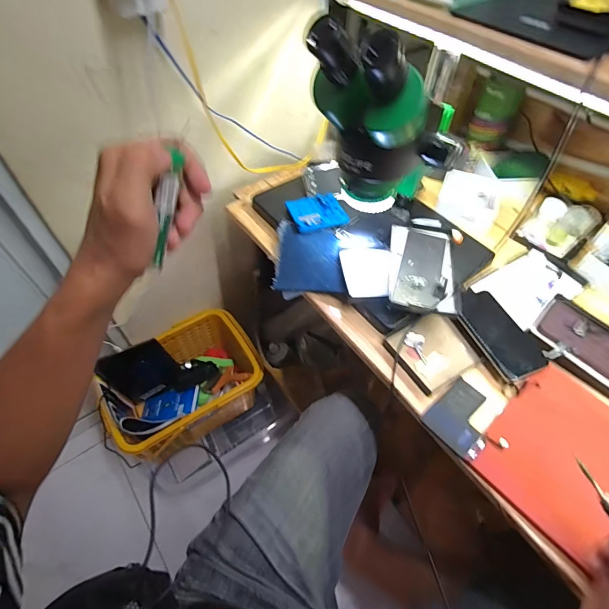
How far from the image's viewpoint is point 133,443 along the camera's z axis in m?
0.779

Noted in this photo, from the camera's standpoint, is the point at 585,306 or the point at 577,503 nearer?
the point at 577,503

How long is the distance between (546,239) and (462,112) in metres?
0.322

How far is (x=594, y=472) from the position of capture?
1.409 ft

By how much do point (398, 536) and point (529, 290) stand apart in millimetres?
607

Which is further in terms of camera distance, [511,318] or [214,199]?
[214,199]

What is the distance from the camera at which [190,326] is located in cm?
97.2

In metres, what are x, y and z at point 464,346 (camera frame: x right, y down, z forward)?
(0.226, 0.059, 0.524)

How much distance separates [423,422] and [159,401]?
72.4cm

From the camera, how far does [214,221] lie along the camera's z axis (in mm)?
839

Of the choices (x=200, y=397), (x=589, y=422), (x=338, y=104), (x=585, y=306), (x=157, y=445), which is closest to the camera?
(x=338, y=104)

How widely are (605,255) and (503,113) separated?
316mm

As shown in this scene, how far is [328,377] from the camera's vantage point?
0.849m

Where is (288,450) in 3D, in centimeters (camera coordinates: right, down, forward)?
(-2.4, 22.2, 56.2)

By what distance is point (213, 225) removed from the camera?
0.846 metres

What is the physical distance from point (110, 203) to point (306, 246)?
406 millimetres

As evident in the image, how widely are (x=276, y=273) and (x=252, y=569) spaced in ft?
1.355

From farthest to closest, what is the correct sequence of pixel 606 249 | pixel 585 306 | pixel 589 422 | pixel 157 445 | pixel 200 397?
pixel 200 397 → pixel 157 445 → pixel 606 249 → pixel 585 306 → pixel 589 422

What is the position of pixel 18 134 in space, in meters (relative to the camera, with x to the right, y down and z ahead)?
(-0.401, -0.239, 0.520)

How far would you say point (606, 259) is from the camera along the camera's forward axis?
0.631 m

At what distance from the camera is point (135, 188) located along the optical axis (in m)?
0.226

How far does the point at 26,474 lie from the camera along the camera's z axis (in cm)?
31.0

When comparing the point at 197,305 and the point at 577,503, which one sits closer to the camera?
the point at 577,503
